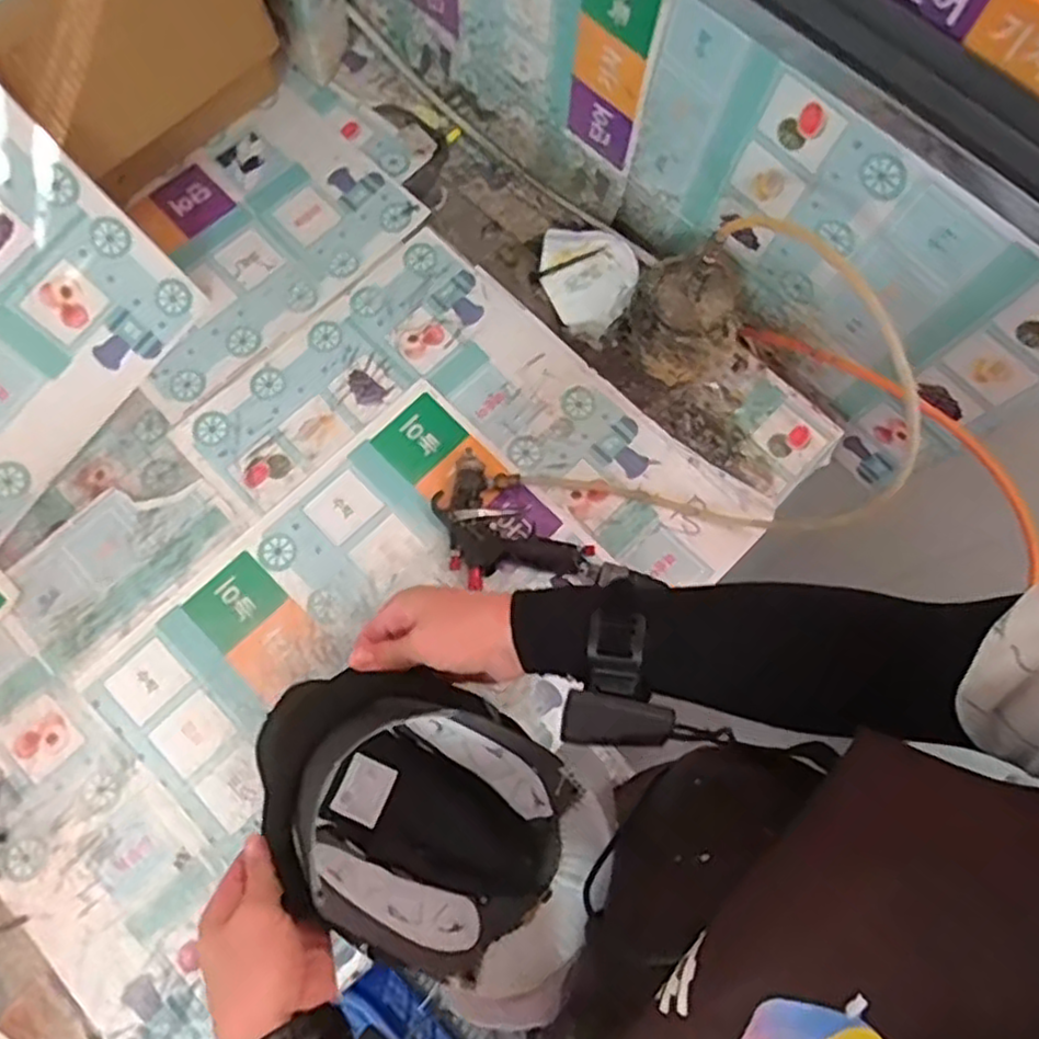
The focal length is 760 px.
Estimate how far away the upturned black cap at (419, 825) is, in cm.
53.0
